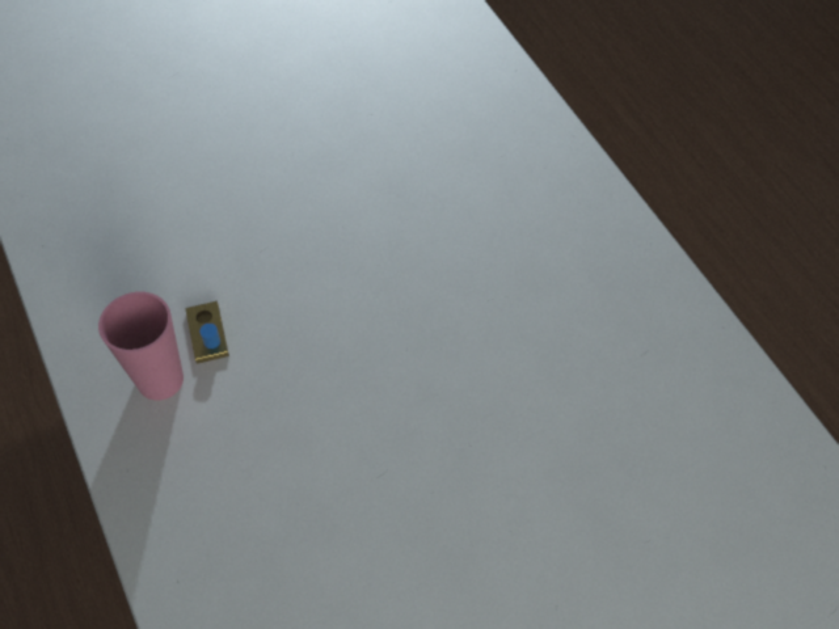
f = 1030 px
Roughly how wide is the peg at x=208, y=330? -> 0.018 m.
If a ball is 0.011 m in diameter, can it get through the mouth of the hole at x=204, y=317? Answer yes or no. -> Yes.
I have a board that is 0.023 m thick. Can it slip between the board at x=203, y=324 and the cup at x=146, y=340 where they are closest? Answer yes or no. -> No.
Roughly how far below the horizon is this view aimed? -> 57°.
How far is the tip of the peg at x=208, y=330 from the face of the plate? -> 0.022 m.
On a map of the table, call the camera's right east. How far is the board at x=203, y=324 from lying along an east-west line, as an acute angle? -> 74°.
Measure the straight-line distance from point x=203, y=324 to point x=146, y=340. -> 0.071 m.
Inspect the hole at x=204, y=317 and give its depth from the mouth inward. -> 0.007 m.
